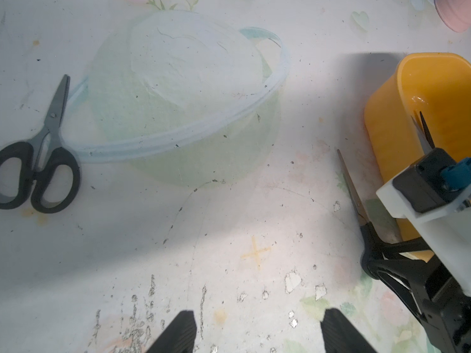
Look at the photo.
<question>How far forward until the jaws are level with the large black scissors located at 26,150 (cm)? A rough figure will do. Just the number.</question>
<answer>10</answer>
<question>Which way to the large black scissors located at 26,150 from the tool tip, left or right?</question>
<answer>left</answer>
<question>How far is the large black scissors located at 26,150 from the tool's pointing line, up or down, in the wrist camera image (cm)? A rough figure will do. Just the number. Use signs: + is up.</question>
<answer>4</answer>
